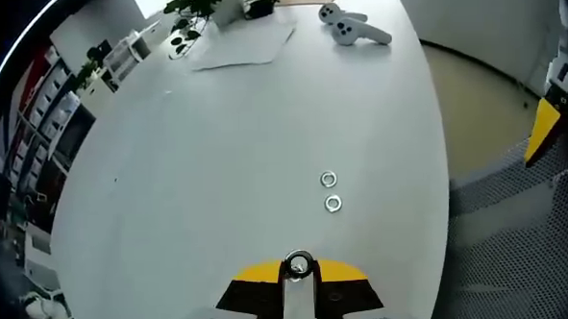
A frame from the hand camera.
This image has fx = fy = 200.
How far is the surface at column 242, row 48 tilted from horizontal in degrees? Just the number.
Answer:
0
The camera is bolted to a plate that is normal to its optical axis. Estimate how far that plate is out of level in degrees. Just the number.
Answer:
34
